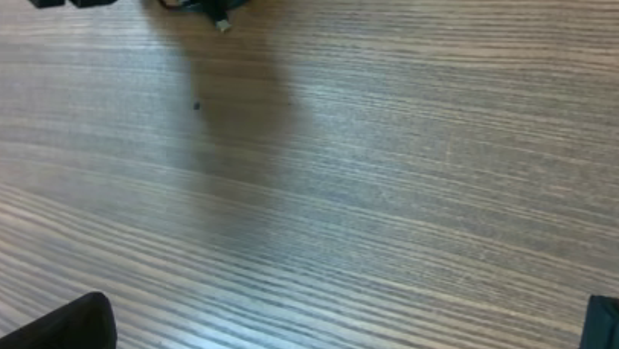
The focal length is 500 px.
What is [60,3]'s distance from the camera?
0.257m

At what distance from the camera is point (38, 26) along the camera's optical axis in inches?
16.27

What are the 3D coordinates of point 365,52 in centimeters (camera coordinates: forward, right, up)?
(27.6, 3.2, 6.9)

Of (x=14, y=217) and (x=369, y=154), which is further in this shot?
(x=14, y=217)

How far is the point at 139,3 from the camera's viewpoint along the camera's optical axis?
1.182ft

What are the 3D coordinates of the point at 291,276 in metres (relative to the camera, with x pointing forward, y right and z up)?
(0.298, -0.009, -0.060)

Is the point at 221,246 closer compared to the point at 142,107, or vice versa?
the point at 221,246

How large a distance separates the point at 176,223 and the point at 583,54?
0.868 ft

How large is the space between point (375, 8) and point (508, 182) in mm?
121

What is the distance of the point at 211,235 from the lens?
0.327m

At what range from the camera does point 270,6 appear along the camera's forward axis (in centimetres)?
30.6

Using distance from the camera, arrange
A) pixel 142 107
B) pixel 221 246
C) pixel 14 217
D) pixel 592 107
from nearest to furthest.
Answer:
pixel 592 107 < pixel 221 246 < pixel 142 107 < pixel 14 217

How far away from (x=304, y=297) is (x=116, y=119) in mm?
191

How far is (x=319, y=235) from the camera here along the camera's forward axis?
28.9 cm

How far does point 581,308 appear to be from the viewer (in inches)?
8.77

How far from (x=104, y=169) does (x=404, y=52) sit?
237 millimetres

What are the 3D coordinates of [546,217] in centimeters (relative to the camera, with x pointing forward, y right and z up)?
(23.0, 11.4, -2.1)

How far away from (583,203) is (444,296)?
83 mm

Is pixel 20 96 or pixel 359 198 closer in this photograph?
pixel 359 198

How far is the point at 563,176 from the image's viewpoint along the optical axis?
0.742ft

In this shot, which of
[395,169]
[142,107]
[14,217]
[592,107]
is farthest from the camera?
[14,217]

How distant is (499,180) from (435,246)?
48mm

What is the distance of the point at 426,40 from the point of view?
258mm
